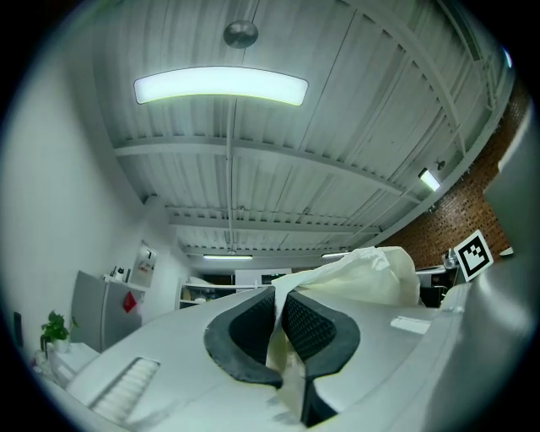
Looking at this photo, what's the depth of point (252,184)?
1.7 meters
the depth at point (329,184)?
1.8 meters
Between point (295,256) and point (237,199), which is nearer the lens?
Point (237,199)
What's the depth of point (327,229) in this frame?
2.8 meters
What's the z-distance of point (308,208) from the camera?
2.3 meters
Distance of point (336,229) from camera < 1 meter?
No
